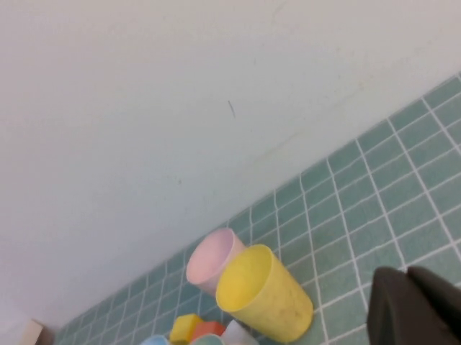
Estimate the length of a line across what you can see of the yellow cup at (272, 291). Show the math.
Real span ~ 7.1 cm
Opposite edges: (240, 319), (291, 277)
Apparent span = sqrt((291 - 240)**2 + (319 - 277)**2) = 66 px
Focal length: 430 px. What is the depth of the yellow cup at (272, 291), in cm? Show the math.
Distance = focal length * real span / apparent span = 430 * 7.1 / 66 = 46.3 cm
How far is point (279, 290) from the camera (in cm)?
44.5
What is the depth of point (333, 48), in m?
0.590
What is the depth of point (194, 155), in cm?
69.0
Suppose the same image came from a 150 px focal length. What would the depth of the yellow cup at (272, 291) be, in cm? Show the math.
Distance = focal length * real span / apparent span = 150 * 7.1 / 66 = 16.1 cm
